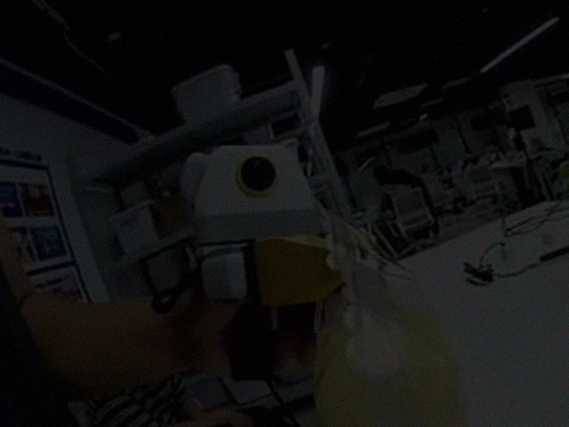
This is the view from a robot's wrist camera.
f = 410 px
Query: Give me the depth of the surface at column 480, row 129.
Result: The photo places the surface at column 480, row 129 at a depth of 17.3 ft.
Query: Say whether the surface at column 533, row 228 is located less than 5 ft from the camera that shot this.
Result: yes
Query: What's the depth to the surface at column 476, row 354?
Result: The surface at column 476, row 354 appears at a camera distance of 2.0 ft.
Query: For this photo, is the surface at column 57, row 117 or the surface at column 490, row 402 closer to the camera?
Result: Checking the surface at column 57, row 117 against the surface at column 490, row 402, the one with less depth is the surface at column 490, row 402.
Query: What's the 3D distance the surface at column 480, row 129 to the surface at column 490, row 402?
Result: distance from the surface at column 480, row 129 to the surface at column 490, row 402 is roughly 18.4 ft
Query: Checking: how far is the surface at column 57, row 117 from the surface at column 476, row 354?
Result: The Euclidean distance from the surface at column 57, row 117 to the surface at column 476, row 354 measures 9.2 ft.
